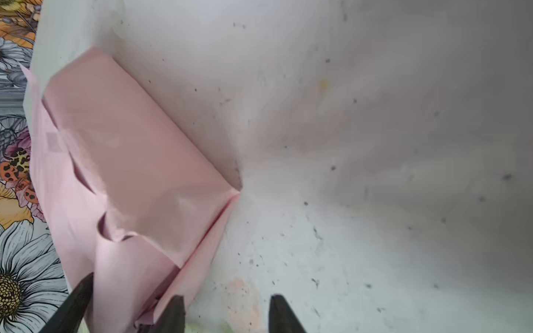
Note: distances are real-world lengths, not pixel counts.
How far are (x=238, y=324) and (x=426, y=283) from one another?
0.127 meters

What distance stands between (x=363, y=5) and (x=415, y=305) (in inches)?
4.56

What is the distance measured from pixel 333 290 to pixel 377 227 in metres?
0.040

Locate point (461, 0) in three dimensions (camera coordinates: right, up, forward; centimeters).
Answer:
(6.1, 5.0, 9.2)

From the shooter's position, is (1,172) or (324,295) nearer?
(324,295)

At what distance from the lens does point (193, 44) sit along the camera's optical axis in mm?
164

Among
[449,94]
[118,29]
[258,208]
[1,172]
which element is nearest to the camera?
[449,94]

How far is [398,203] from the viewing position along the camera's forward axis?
111mm

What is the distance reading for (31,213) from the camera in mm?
572

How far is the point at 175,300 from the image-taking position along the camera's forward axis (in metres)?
0.082

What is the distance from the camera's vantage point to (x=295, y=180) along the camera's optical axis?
136 mm

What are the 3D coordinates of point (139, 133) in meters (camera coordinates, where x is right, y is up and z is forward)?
(-0.078, 0.019, 0.141)

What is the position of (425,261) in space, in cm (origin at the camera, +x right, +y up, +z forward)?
(6.1, -3.5, 10.9)

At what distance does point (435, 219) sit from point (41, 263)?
2.733 feet

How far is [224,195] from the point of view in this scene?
150 mm

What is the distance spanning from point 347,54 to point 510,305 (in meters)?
0.101

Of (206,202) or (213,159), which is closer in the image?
(206,202)

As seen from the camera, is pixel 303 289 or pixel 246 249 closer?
pixel 303 289

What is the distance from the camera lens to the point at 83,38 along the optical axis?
0.268m

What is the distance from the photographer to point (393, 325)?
120mm

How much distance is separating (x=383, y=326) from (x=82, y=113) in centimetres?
19.2

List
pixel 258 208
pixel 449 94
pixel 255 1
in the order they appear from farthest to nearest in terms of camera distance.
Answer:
pixel 258 208, pixel 255 1, pixel 449 94

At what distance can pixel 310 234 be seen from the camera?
0.136 m
